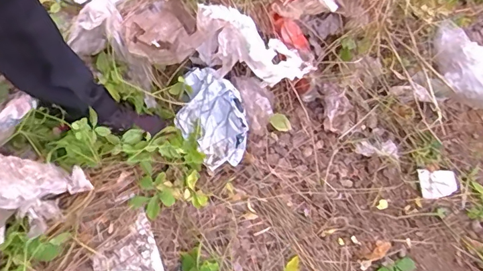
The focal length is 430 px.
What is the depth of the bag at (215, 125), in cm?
91.8
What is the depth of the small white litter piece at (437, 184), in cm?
99.6
